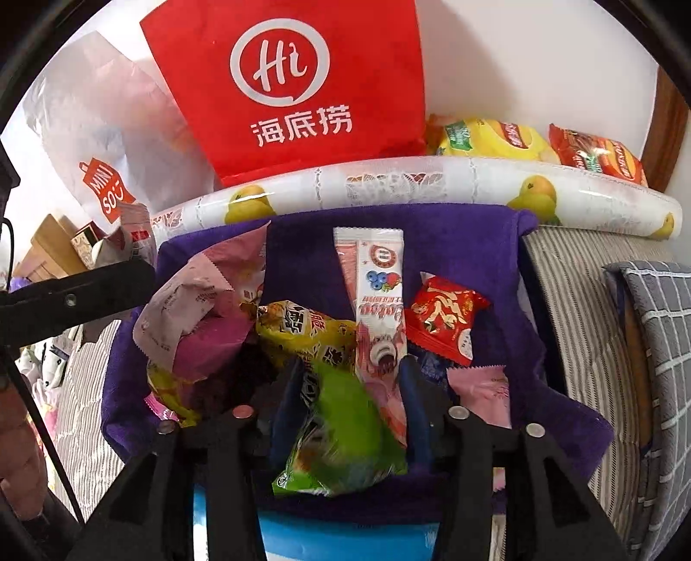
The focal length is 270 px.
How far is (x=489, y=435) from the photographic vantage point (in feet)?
0.20

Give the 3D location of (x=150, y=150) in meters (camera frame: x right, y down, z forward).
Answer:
(-0.218, -0.156, 0.196)

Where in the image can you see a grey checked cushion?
(656,345)

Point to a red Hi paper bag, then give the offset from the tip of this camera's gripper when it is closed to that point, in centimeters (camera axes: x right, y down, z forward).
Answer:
[293,86], offset (-4.8, -20.5, 3.6)

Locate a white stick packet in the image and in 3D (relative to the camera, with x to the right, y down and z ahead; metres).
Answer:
[375, 294], at (0.012, 0.000, 0.130)

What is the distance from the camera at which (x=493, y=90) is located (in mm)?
231

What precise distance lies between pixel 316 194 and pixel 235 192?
0.253 ft

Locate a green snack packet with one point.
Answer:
[340, 432]

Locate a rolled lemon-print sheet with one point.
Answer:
[432, 186]

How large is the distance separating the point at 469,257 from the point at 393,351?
10.5 centimetres

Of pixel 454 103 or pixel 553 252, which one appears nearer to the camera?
pixel 553 252

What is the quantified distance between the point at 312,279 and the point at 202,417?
0.13 meters

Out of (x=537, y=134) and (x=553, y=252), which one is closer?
(x=553, y=252)

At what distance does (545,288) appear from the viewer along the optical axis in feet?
0.59

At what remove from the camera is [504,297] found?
0.16 meters

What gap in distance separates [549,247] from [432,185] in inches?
5.20

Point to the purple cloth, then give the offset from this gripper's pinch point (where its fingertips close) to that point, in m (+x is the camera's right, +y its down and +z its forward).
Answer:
(466, 242), offset (0.086, -0.076, 0.057)

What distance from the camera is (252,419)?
71mm

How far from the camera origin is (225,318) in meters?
0.14

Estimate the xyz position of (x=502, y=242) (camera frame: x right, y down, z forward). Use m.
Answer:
(0.109, -0.037, 0.167)

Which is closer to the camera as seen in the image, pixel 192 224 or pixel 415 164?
pixel 415 164

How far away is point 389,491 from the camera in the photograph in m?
0.12

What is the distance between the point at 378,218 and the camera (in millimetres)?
201
